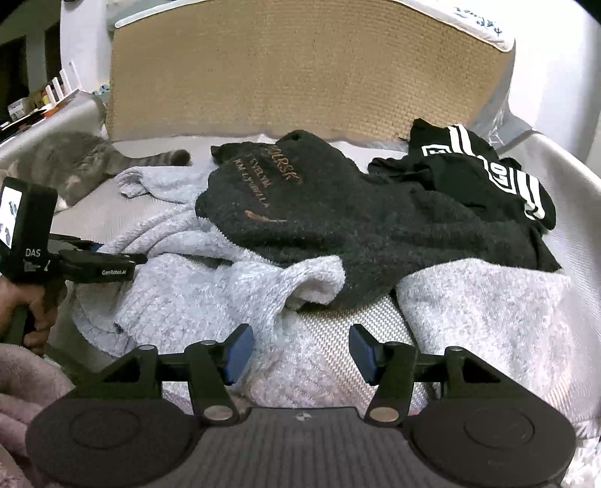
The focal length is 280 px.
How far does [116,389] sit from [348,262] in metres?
0.206

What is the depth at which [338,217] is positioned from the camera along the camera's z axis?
359mm

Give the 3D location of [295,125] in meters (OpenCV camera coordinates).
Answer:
(-0.011, -0.347, 0.623)

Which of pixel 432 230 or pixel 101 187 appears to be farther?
pixel 101 187

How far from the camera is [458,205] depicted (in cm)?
32.8

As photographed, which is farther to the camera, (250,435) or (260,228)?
(260,228)

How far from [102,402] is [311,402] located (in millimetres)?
179

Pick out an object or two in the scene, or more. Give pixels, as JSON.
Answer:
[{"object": "dark sweater", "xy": [338, 218]}]

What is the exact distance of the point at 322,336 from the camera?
0.239m

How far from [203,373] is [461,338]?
217mm

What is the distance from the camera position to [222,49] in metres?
0.526

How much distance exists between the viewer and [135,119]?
66.9cm

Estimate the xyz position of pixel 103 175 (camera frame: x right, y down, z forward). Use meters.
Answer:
(-0.417, -0.194, 0.463)

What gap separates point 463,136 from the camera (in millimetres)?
500

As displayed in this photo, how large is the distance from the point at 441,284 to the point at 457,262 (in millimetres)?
31

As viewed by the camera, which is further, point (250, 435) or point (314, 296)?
point (314, 296)

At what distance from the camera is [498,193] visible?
36.1cm

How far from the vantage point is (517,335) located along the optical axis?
0.199m
